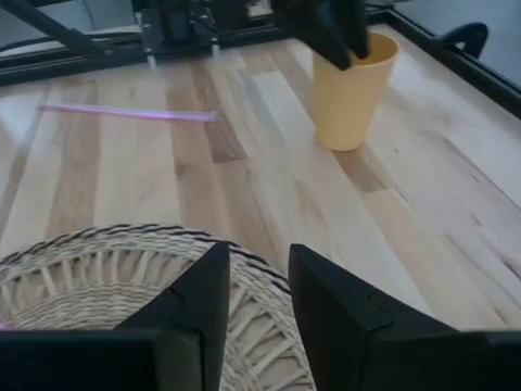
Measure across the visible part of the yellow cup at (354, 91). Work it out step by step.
Real size: about 6.8 cm
Edge pixels: (313, 77), (380, 100)
Size in pixels = sqrt((380 - 313)^2 + (100 - 77)^2) = 71 px
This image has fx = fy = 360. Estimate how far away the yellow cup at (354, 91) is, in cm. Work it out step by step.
Depth = focal length * real size / size in pixels = 360 * 6.8 / 71 = 34.5 cm
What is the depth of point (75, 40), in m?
0.537
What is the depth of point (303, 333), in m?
0.092
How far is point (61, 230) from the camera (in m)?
0.336
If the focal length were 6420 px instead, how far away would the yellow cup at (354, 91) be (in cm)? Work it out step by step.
Depth = focal length * real size / size in pixels = 6420 * 6.8 / 71 = 614.9 cm
